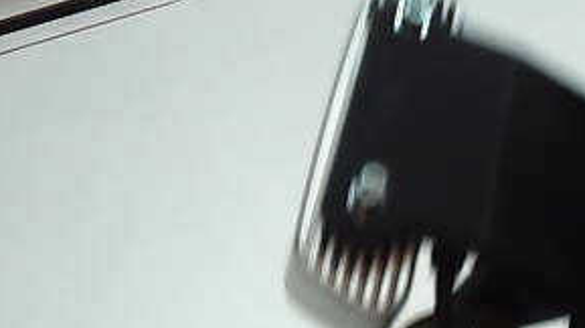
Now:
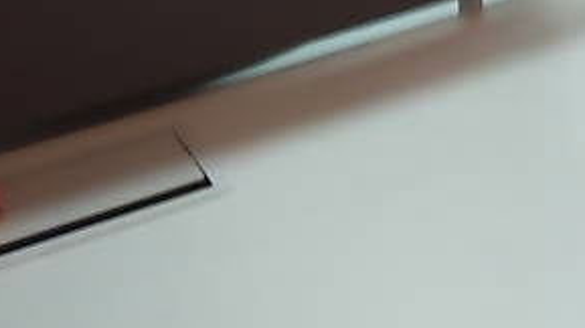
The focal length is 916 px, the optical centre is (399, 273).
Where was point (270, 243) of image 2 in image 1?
[233, 71]
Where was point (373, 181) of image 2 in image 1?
out of view
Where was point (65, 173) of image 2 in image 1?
out of view
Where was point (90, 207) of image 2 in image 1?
[9, 6]
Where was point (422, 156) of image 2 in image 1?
out of view
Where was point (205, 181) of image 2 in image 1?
out of view
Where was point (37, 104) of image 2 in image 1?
out of view
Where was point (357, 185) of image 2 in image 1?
out of view
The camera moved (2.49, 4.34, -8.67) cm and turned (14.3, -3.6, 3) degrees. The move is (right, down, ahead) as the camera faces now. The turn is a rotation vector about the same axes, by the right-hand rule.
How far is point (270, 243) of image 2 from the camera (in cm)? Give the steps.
Match in image 1: (233, 71)
Lens distortion: small
Corrected for the turn = (233, 71) rotated by (-14.3, 3.6, -3) degrees = (291, 311)
Shift in y = 311 - 243 = 68 px
Pixels from centre = 311 - 273 = 38 px
Depth = (focal length * move down - pixels from centre * move ahead) / shift = (916 * 4.34 - 38 * (-8.67)) / 68 = (3975.44 - (-329.46)) / 68 = 4304.9 / 68 = 63.3 cm
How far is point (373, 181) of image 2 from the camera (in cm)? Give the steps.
Match in image 1: out of view, so can't triangulate
Depth by eye ≈ 68.6 cm
